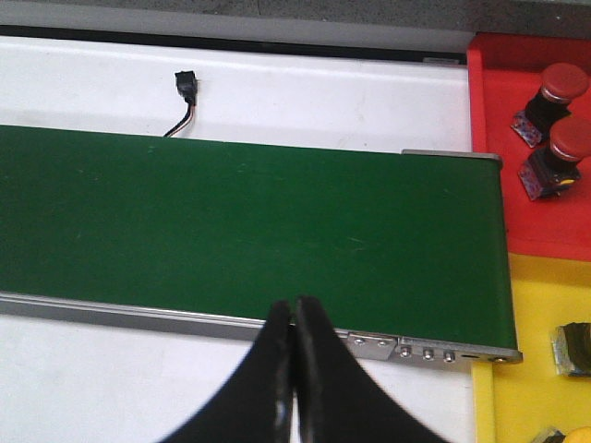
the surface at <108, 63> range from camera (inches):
21
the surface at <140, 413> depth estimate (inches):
14
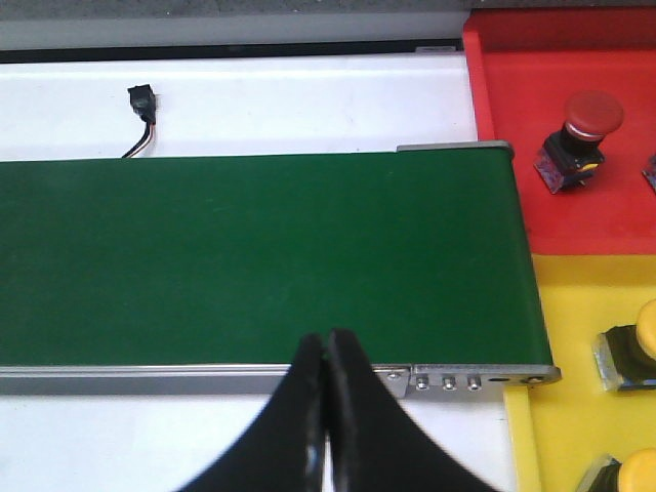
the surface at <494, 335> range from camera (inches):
11
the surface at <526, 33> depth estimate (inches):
18
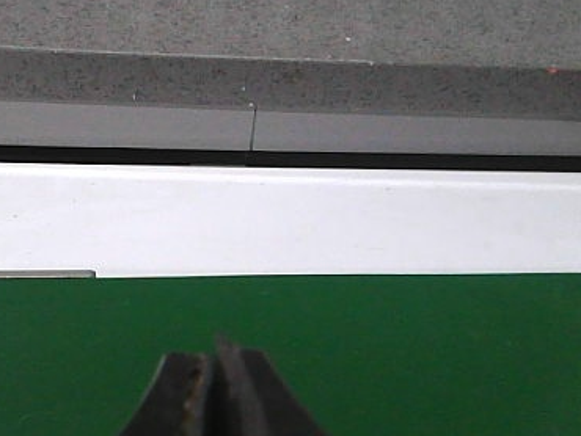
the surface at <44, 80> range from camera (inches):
21
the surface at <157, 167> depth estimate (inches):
23
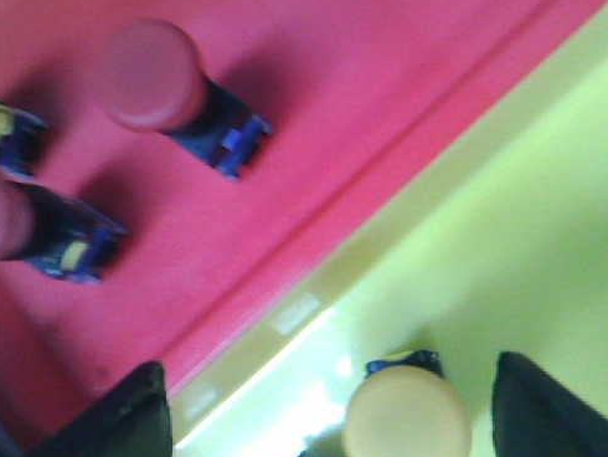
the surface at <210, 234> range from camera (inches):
11
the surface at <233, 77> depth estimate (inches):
11
